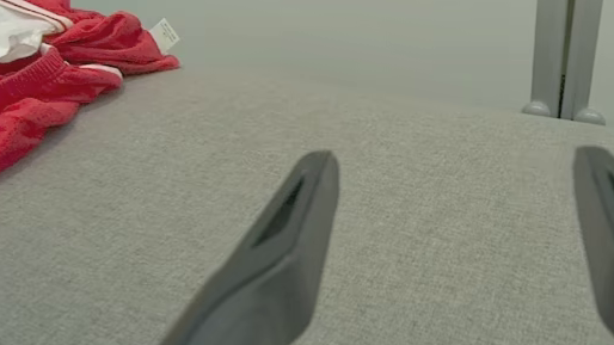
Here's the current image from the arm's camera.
Comparing point (545, 295) and point (61, 221), the more distant object is point (61, 221).
The actual distance between point (517, 35) and point (19, 275) is close to 58.2 centimetres.
Between point (551, 254) and point (19, 275), the lens is nearest to point (551, 254).
In this image, the depth of point (54, 159) is roughly 44.2 centimetres.
Of point (12, 229) and point (517, 35), the one farther from the camera is point (517, 35).
The Euclidean distance from point (545, 295) to point (61, 221) measures 27.4 centimetres.
The Euclidean distance from point (551, 254) to point (54, 159) measures 33.4 centimetres.
